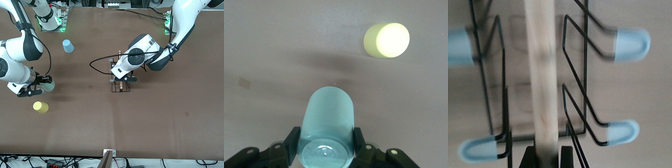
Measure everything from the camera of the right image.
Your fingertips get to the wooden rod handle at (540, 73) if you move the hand zero centimetres left, six centimetres up and three centimetres back.
